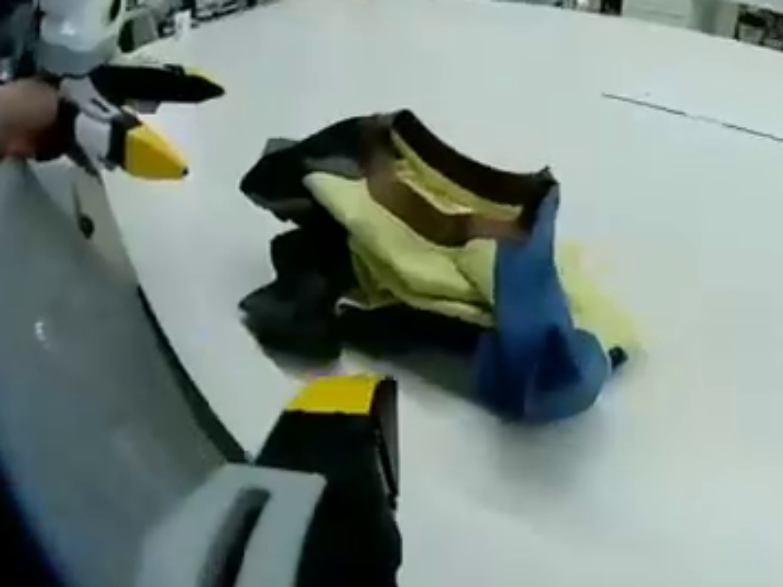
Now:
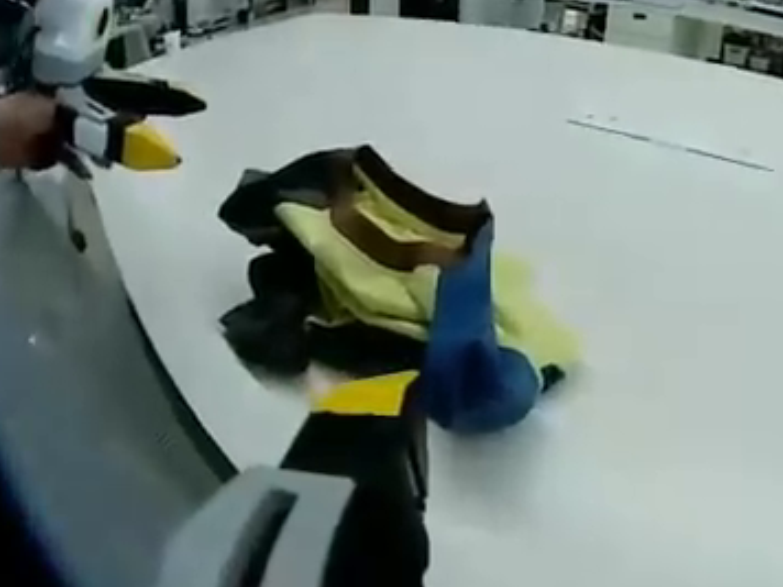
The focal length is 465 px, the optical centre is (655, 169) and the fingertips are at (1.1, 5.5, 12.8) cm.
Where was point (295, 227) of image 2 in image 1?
[327, 199]
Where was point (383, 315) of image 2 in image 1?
[431, 296]
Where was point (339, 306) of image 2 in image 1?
[379, 287]
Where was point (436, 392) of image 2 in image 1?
[500, 378]
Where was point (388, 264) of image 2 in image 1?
[435, 239]
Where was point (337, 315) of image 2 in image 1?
[376, 297]
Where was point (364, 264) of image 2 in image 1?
[408, 239]
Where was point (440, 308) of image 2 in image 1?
[501, 287]
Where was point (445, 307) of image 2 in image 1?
[507, 285]
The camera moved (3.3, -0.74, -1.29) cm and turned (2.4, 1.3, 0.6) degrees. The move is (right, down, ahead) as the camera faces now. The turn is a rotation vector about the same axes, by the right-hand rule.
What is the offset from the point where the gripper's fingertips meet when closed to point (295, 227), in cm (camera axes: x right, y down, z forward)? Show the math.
Same point in image 1: (327, 199)
Lens distortion: too large to triangulate
Estimated depth ≈ 22.0 cm
Right of the camera ≈ -22.0 cm
Down from the camera ≈ 3.5 cm
Offset = (right, down, depth) - fingertips = (-22.0, 3.5, 22.0) - (1.1, 5.5, 12.8) = (-23.1, -2.0, 9.2) cm
Would closing now pinch that exact spot? no
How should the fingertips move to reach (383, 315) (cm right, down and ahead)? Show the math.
Same point in image 1: (431, 296)
Lens distortion: too large to triangulate
Estimated depth ≈ 21.3 cm
Right of the camera ≈ -14.8 cm
Down from the camera ≈ 7.9 cm
Offset = (right, down, depth) - fingertips = (-14.8, 7.9, 21.3) - (1.1, 5.5, 12.8) = (-15.9, 2.4, 8.5) cm
Would closing now pinch that exact spot? no
